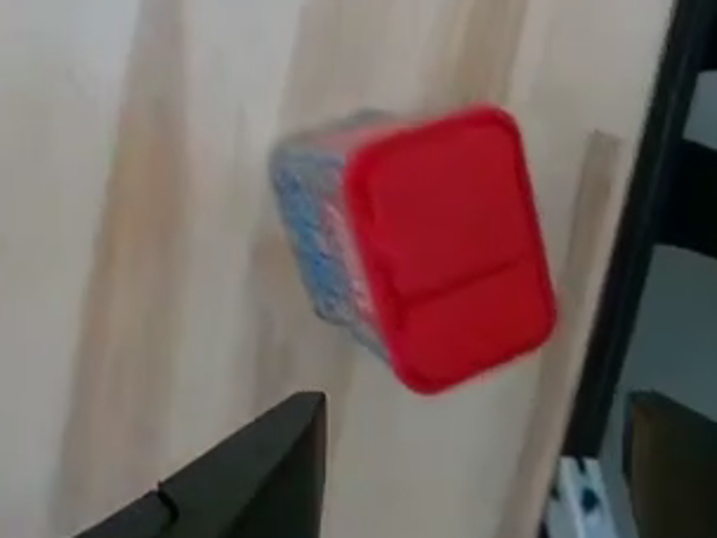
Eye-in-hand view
[INFO] depth at the spot at (387,64) (centimeters): 25
[INFO] depth at the spot at (555,156) (centimeters): 28
[INFO] depth reading for the spot at (48,175) (centimeters): 22
[INFO] viewer distance to the spot at (560,107) (centimeters): 28
[INFO] camera proximity the spot at (569,166) vs the spot at (88,390): spot at (88,390)
